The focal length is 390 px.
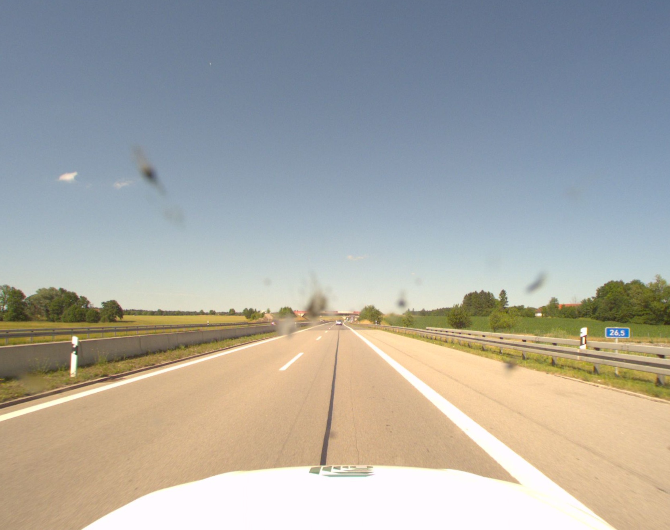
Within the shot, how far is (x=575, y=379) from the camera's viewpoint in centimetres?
911

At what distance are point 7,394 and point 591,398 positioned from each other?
37.0 feet

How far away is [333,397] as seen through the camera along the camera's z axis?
23.8ft

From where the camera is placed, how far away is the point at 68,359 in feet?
36.4

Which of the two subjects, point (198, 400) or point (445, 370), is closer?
point (198, 400)

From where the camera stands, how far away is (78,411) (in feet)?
21.3

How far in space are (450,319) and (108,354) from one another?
7234 cm

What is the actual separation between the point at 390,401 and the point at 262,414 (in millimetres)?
2364

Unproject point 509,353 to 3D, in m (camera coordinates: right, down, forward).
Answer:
(7.36, 3.69, 16.07)

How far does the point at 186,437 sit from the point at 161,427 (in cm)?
73

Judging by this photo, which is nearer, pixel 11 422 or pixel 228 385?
pixel 11 422

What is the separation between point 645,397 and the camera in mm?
6952

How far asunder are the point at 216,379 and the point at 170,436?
201 inches

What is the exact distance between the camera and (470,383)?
28.9 feet

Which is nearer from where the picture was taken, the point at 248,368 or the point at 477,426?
the point at 477,426

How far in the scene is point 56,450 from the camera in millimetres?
4471

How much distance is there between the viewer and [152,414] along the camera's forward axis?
20.0 ft

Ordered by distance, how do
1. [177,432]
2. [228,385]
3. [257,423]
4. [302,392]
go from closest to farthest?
[177,432] < [257,423] < [302,392] < [228,385]

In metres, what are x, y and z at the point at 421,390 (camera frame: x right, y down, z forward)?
(1.85, 2.67, 8.09)

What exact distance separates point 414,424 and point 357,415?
964mm

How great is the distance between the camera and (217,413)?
242 inches

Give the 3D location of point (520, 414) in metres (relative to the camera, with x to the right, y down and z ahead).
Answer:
(2.86, 2.27, 5.77)

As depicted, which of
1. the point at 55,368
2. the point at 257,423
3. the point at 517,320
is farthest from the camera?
the point at 517,320
